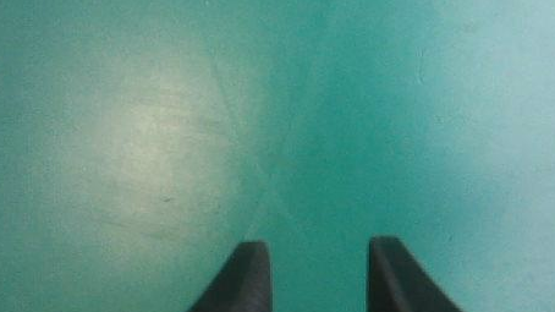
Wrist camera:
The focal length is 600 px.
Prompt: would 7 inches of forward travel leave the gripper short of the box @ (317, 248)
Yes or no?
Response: No

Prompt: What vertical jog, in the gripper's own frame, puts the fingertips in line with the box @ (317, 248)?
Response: Down: 1.9 inches

